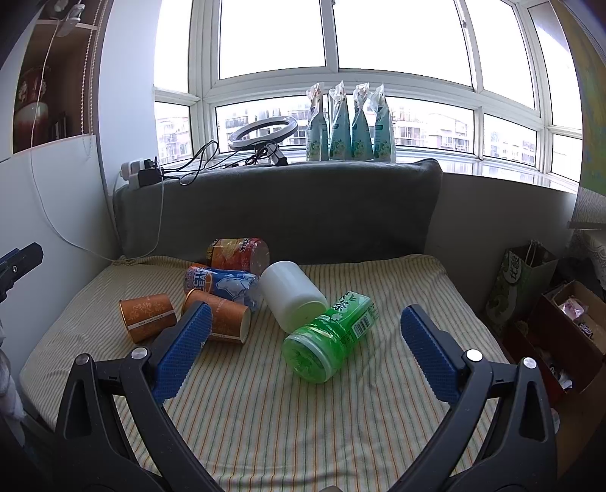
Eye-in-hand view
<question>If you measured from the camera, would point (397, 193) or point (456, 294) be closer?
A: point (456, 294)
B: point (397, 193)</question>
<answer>A</answer>
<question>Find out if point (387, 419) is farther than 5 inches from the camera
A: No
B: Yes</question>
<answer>B</answer>
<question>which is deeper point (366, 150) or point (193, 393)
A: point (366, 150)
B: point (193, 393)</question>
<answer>A</answer>
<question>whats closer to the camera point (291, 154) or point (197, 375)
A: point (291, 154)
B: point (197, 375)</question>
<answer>B</answer>
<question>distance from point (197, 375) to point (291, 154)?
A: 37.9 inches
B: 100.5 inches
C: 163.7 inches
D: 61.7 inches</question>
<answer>A</answer>
